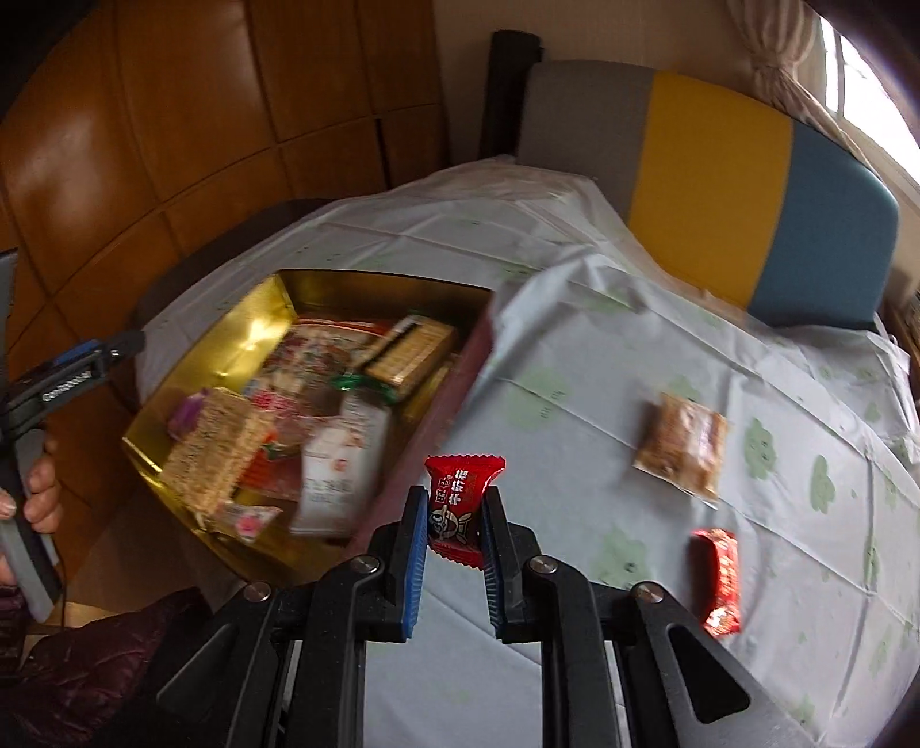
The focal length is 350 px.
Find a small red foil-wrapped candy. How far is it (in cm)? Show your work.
Position in the image: (460, 498)
Opposite edges: (446, 558), (467, 454)
Size in pixels = sqrt((467 - 446)^2 + (558 - 454)^2) = 106 px
Real size: about 3.6 cm
Distance = focal length * real size / size in pixels = 350 * 3.6 / 106 = 11.9 cm
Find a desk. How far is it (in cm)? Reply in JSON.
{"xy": [484, 679], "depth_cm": 15.6}
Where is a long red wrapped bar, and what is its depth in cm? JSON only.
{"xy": [719, 582], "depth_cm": 15.9}
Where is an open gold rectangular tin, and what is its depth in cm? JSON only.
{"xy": [253, 323], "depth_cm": 36.5}
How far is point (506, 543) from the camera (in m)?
0.087
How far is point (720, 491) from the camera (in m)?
0.212
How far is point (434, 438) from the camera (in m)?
0.225
